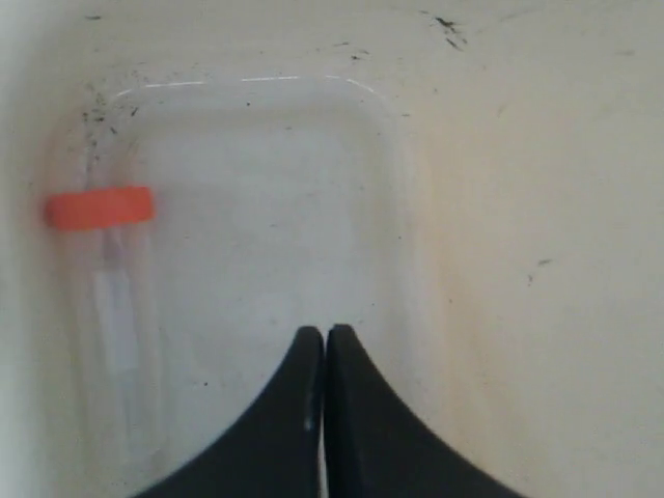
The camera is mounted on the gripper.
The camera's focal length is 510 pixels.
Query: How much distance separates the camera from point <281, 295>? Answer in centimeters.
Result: Maybe 22.5cm.
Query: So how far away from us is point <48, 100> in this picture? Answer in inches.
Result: Maybe 7.2in.
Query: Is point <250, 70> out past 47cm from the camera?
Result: no
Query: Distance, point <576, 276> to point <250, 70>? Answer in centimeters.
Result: They're about 19.0cm apart.
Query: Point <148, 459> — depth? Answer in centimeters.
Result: The depth is 21.6cm.
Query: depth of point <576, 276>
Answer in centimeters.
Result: 26.4cm.
